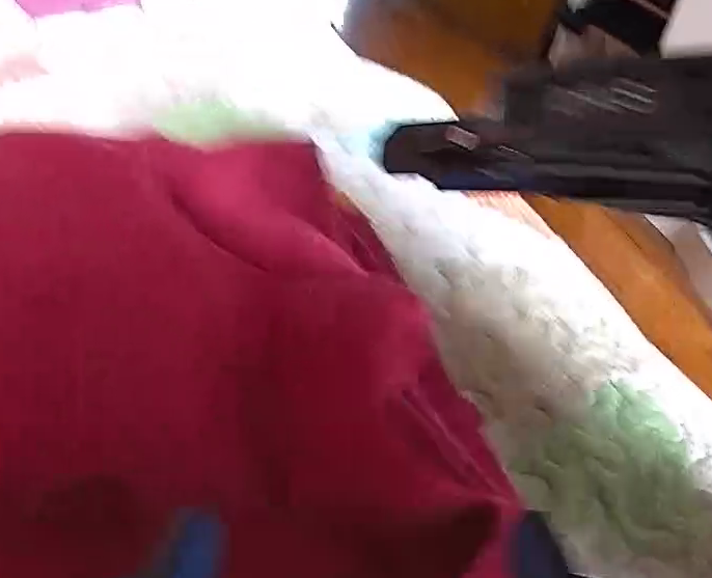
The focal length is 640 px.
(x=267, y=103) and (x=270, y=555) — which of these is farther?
(x=267, y=103)

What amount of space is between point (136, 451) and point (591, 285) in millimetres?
269

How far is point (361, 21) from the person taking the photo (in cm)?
245.9

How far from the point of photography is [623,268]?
1.382 metres

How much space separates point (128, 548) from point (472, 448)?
0.133 metres

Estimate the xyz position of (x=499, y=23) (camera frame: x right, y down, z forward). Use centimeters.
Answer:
(59.2, -112.9, 249.1)

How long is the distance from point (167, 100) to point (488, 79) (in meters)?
1.937

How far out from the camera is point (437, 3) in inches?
111.35

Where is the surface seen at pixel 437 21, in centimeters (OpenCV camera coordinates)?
(35.4, -119.8, 266.4)

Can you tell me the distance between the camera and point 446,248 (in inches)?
13.87

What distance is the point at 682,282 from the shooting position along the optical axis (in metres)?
1.394

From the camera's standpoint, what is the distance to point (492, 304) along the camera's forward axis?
0.322 m

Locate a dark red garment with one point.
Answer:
[161,336]

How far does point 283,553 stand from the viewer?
0.629 feet

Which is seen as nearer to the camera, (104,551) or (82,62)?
(104,551)

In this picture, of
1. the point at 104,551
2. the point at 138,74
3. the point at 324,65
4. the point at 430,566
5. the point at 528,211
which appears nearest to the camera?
the point at 104,551

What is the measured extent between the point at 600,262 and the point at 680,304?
21.0 centimetres

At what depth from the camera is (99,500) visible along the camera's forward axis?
0.183m
